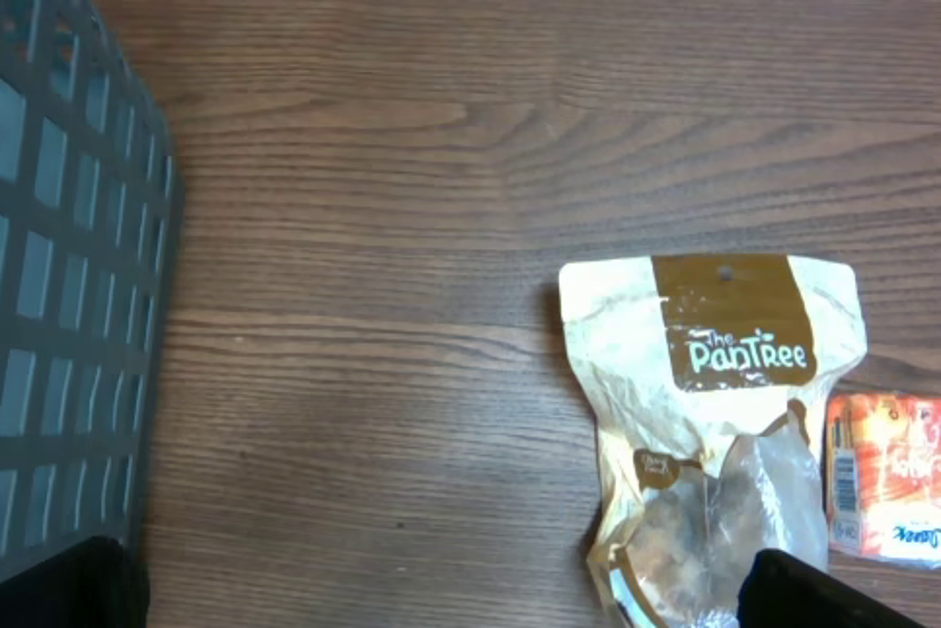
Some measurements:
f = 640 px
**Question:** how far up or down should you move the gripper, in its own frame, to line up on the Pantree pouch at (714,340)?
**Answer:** down: 4.6 centimeters

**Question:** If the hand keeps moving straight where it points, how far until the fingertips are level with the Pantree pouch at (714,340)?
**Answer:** 18.4 centimeters

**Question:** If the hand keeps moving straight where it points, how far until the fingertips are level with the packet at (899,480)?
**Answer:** 16.4 centimeters

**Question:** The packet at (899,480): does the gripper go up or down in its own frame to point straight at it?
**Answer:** down

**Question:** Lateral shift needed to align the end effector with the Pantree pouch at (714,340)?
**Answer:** right: 12.3 centimeters

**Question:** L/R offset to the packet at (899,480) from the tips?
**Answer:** right: 21.4 centimeters

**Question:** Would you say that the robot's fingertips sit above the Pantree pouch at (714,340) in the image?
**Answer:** no

